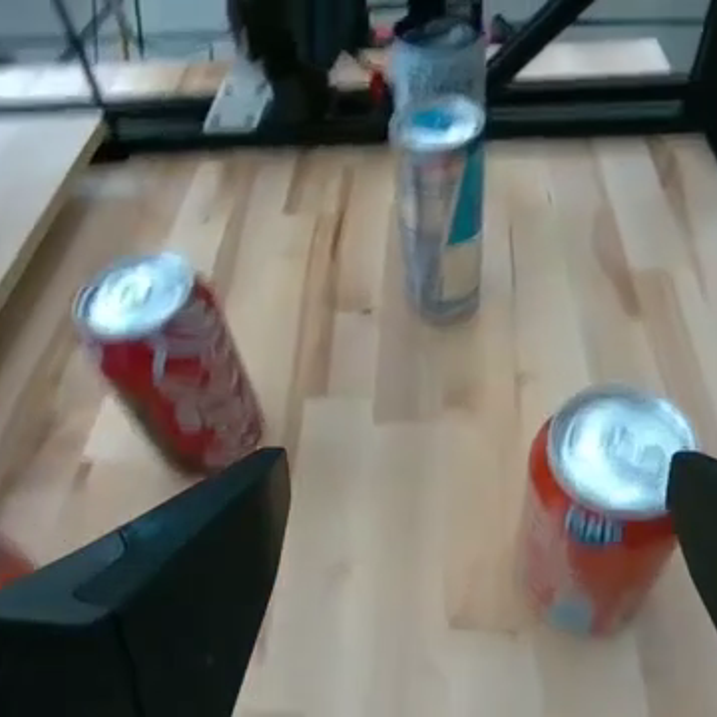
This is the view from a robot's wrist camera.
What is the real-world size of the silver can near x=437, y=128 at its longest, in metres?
~0.140 m

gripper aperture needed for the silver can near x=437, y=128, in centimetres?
~4.7 cm

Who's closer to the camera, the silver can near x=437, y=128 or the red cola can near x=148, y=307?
The red cola can

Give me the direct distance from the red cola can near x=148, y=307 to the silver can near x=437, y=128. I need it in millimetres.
~179 mm

